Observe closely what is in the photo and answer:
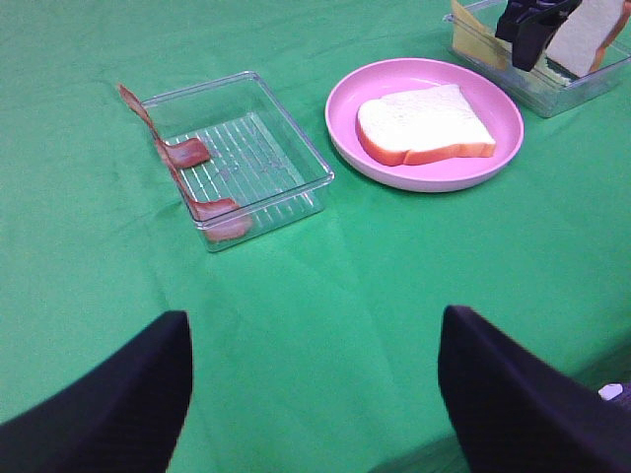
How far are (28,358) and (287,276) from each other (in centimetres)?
20.9

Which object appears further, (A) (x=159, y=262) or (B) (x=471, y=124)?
(B) (x=471, y=124)

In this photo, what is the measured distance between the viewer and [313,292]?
0.416 meters

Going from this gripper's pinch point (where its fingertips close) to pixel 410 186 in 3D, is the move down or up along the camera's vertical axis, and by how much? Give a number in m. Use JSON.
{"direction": "up", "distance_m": 0.059}

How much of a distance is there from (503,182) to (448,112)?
97 millimetres

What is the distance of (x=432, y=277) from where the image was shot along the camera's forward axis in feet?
1.404

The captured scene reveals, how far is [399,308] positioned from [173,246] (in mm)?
210

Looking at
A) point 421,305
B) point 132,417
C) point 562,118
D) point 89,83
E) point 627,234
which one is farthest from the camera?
point 89,83

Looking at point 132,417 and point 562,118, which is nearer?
point 132,417

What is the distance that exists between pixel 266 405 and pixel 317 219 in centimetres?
18.1

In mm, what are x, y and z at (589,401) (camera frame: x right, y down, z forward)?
(43, 29, 77)

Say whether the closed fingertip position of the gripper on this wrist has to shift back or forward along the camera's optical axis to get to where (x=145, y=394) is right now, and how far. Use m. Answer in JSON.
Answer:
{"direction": "back", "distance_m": 0.030}

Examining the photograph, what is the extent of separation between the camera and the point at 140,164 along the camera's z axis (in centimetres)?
51.8

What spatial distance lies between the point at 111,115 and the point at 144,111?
0.124 metres

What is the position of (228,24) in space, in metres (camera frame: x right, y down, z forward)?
(-0.124, -0.278, 0.712)

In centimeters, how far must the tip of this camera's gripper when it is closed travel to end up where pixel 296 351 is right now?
27.2

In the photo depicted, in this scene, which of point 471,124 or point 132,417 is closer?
point 132,417

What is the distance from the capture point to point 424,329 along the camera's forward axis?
395 millimetres

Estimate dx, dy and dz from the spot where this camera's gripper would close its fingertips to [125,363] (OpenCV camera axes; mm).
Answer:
(-35, -4, -30)

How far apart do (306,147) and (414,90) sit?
0.192 meters

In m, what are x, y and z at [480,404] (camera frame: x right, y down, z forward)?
(0.033, 0.038, 0.097)

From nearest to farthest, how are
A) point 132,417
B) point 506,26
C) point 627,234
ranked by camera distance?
point 132,417 < point 627,234 < point 506,26

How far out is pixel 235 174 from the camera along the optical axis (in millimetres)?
506

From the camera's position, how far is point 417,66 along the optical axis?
59.3 cm

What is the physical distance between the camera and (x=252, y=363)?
0.375m

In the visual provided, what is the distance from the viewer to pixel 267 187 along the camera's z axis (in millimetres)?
494

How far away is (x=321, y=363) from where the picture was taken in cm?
37.5
